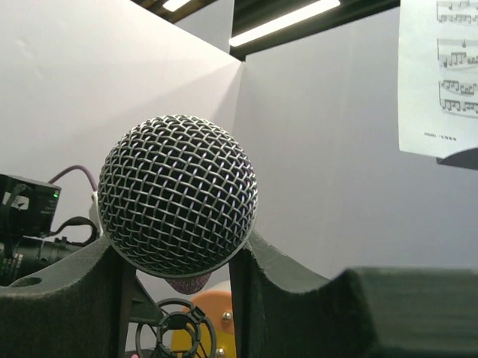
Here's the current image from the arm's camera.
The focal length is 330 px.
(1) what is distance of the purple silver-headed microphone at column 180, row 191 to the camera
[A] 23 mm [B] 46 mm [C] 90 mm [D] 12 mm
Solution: [C] 90 mm
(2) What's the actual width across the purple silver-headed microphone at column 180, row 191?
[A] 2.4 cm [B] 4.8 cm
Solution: [B] 4.8 cm
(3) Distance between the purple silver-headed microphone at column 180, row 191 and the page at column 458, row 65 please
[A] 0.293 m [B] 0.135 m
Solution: [A] 0.293 m
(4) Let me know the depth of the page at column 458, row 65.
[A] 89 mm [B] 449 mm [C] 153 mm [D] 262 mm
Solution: [D] 262 mm
